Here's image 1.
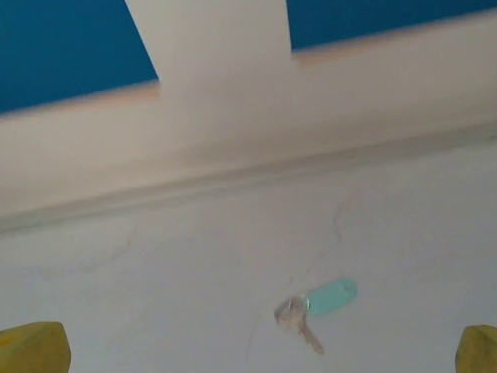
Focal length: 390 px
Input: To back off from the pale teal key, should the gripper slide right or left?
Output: left
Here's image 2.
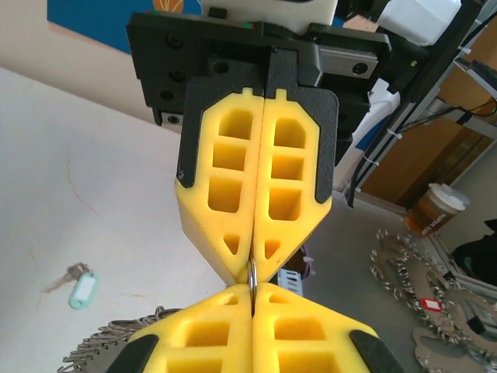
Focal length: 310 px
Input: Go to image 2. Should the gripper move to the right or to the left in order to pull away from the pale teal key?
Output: right
